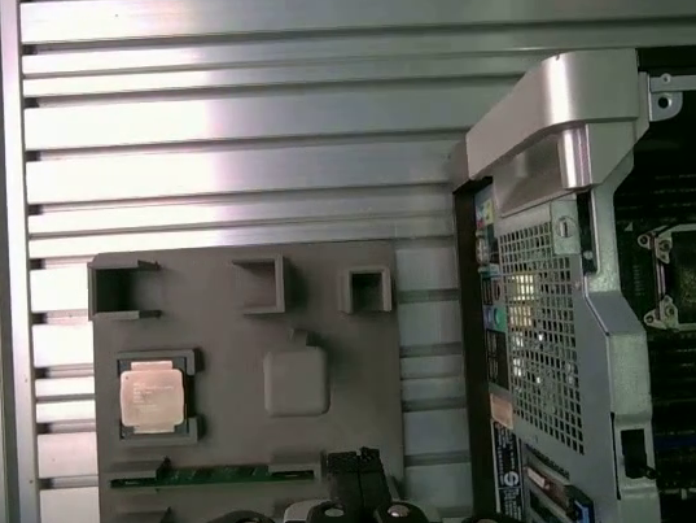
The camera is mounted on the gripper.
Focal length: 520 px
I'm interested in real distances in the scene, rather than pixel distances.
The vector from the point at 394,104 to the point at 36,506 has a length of 394 mm.
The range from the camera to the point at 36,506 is 354 mm.
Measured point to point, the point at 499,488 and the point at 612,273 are 202 mm apart.
